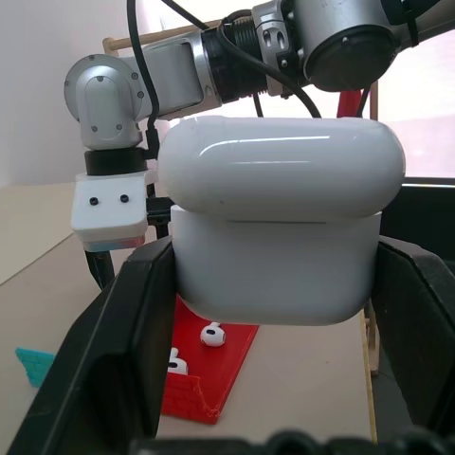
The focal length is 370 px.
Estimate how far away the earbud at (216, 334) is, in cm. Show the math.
Real span ≈ 1.7 cm
Endpoints: (201, 334), (225, 334)
Span in pixels = 225 - 201 = 24 px
Depth = focal length · real span / span in pixels = 370 · 1.7 / 24 = 26.2 cm
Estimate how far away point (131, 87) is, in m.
0.271
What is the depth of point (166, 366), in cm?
8.3
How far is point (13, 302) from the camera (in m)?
0.370
